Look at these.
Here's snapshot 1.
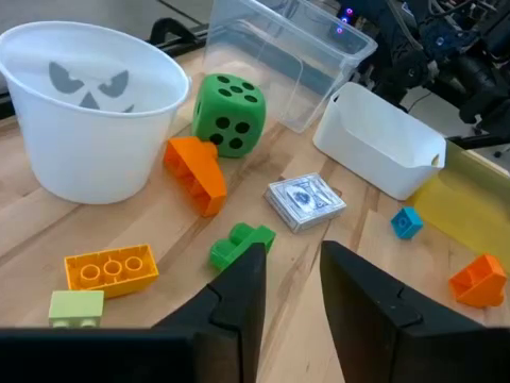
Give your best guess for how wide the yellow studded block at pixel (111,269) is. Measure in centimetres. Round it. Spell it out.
four centimetres
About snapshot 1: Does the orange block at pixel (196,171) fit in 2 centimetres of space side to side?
no
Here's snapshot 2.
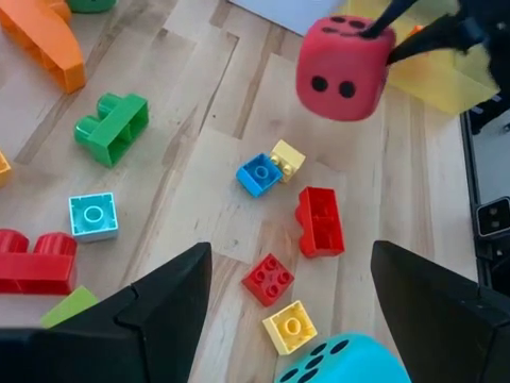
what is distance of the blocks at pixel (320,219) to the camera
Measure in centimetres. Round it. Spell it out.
thirty-two centimetres
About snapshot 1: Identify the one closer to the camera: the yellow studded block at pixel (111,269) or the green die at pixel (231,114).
the yellow studded block
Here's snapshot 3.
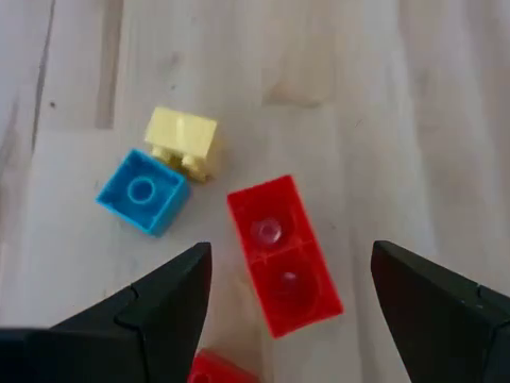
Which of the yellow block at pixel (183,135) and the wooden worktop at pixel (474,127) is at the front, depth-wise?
the yellow block
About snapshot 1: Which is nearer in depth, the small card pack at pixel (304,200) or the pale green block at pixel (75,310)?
the pale green block
